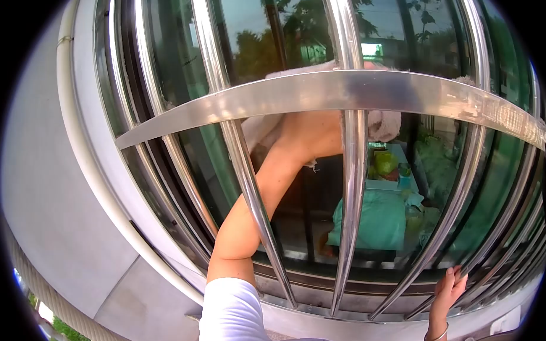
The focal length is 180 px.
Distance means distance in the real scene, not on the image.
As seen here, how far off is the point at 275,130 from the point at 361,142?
14.9 cm

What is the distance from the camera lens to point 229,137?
0.612 feet

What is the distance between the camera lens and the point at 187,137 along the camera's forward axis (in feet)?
1.759

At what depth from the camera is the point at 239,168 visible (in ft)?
0.672

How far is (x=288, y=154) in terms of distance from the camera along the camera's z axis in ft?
0.767

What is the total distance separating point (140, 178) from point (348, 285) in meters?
0.751

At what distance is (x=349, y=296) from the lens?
44.2cm

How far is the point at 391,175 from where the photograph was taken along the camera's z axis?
1.653 m

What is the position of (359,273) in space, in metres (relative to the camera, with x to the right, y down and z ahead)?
(0.305, 0.361, 0.516)

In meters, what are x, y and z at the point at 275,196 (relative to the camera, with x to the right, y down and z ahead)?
(0.003, 0.036, 0.253)

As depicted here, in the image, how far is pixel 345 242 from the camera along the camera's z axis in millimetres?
201

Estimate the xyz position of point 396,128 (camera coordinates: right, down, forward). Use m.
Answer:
(0.143, -0.052, 0.174)

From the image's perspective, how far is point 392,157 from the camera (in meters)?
1.718

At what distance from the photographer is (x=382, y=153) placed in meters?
1.784
